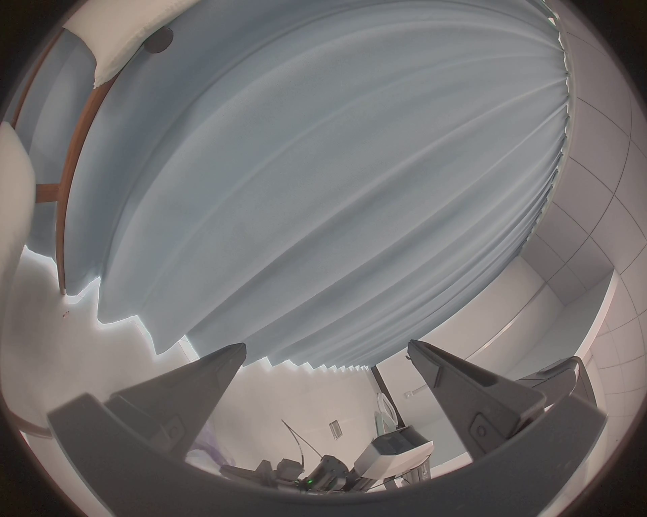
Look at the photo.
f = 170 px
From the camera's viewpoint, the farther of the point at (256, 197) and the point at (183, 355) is the point at (183, 355).
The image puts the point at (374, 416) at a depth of 1.34m.
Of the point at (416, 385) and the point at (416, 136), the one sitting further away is the point at (416, 385).
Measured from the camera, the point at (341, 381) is 1.31m away.
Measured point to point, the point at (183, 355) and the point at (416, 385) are 2.43m apart.
